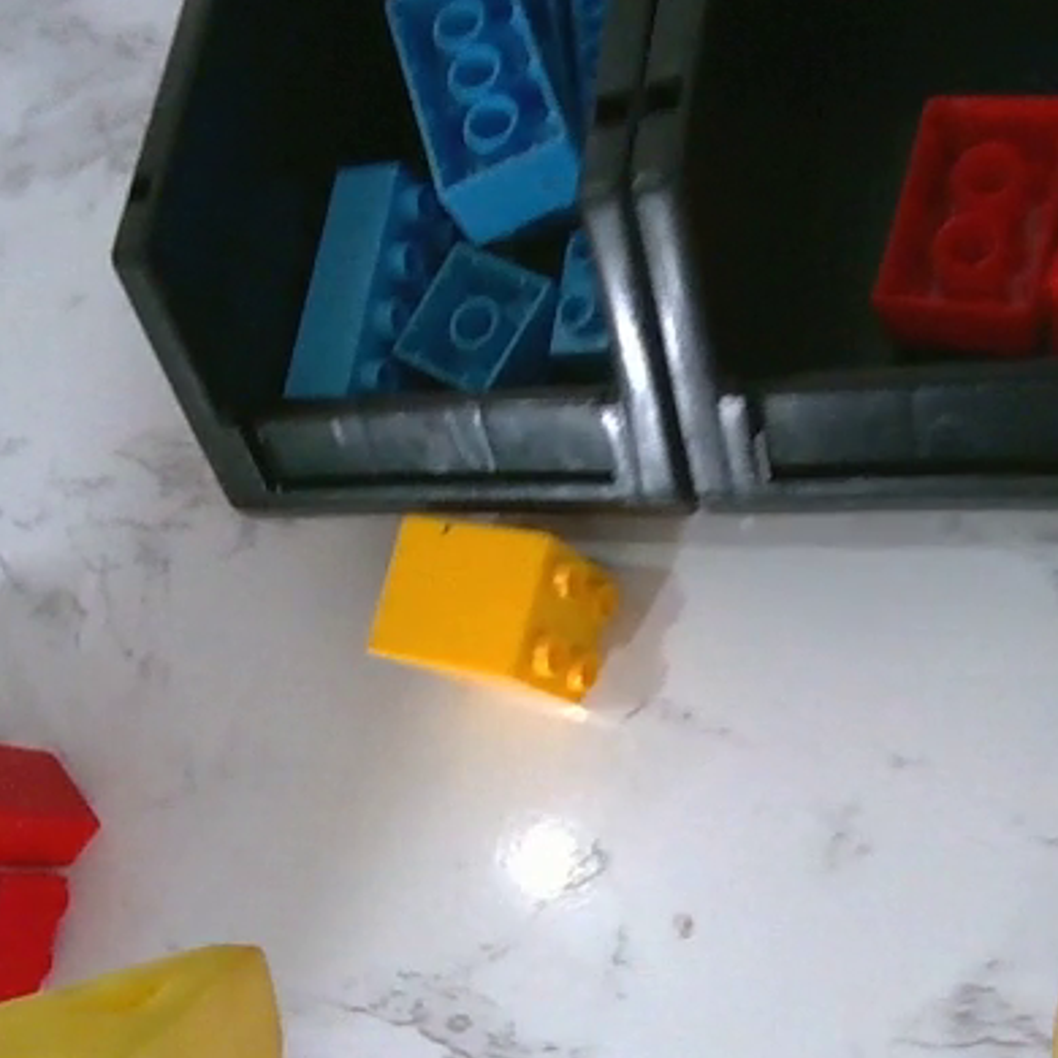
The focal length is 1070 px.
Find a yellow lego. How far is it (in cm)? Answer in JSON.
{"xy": [495, 611], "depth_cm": 22.3}
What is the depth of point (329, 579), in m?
0.282
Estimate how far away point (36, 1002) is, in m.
0.079
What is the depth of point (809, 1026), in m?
0.209
